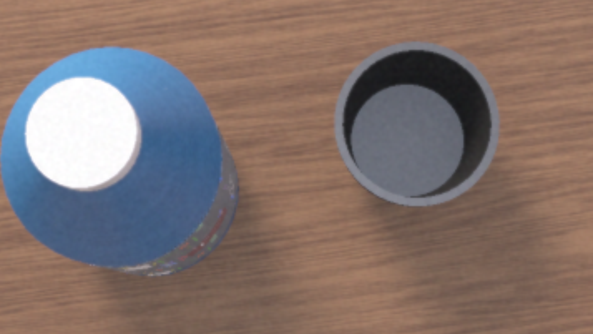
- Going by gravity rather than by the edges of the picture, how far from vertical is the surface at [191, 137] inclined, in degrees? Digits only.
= 28
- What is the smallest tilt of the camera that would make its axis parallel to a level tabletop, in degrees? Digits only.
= 84
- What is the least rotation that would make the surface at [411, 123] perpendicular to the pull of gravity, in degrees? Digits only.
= 0
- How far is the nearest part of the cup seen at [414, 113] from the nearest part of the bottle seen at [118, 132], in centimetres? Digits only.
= 3.9
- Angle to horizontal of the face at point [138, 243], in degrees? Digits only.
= 61
